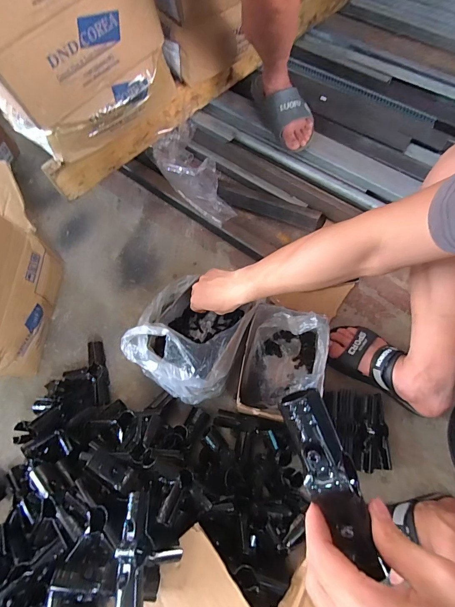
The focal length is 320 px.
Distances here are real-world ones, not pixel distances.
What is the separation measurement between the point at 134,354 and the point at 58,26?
556 millimetres

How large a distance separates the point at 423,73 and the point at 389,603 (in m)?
1.276

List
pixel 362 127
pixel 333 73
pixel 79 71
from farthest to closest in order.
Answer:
pixel 333 73
pixel 362 127
pixel 79 71

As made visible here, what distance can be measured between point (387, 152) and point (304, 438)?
0.878m

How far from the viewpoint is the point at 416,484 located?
0.586 meters

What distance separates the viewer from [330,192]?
826 millimetres

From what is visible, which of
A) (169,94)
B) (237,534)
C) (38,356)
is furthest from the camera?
(169,94)

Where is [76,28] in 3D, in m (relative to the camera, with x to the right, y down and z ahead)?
(-0.255, -0.465, 0.549)

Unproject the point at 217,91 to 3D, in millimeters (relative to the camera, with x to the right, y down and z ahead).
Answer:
(-28, -612, 934)

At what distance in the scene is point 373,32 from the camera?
119.1 cm

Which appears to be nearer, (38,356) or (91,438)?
(91,438)

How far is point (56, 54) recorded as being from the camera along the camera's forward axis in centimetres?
55.5

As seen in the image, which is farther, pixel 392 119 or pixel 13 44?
pixel 392 119

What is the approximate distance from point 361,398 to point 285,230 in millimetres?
436

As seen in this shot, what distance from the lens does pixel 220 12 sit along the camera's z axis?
2.382 feet

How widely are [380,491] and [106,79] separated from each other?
0.943m

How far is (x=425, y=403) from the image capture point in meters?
0.580

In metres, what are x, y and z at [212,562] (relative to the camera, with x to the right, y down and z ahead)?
(-0.021, 0.351, 0.439)

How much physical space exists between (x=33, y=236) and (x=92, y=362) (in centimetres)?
30.1

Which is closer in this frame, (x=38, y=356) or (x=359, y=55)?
(x=38, y=356)

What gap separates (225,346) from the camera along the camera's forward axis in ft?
1.954

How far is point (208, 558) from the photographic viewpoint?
440mm

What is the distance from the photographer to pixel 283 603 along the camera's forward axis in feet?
1.411
